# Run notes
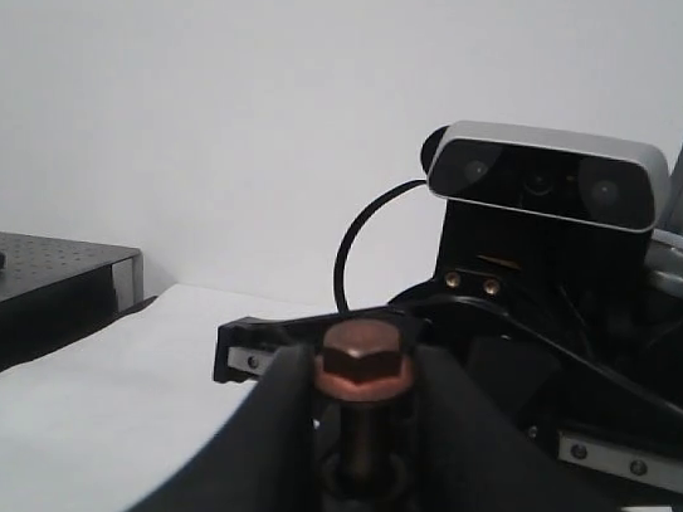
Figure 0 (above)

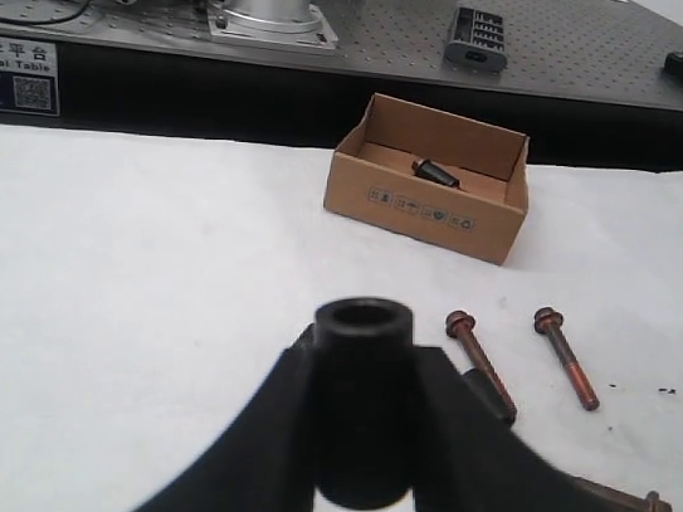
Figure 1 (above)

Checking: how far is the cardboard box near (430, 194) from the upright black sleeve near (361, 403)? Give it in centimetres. 36.7 centimetres.
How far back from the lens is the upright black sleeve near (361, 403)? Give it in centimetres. 10.4 centimetres.
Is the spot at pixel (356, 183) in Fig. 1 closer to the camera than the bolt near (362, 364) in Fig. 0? No.
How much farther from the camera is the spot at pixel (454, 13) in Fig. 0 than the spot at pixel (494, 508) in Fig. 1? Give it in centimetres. 64.8 centimetres.
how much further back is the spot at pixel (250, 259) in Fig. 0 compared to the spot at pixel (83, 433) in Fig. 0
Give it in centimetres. 34.1 centimetres.
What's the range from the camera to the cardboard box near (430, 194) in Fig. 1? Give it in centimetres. 45.9 centimetres.
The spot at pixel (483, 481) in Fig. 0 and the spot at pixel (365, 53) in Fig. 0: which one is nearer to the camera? The spot at pixel (483, 481) in Fig. 0.
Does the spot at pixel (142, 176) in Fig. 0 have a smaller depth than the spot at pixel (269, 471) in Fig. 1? No.
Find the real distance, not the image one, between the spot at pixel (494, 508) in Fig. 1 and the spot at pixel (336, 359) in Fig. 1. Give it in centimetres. 4.1 centimetres.
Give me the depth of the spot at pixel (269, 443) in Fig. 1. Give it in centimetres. 8.4 centimetres.
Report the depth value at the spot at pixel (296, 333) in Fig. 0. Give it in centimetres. 21.2 centimetres.
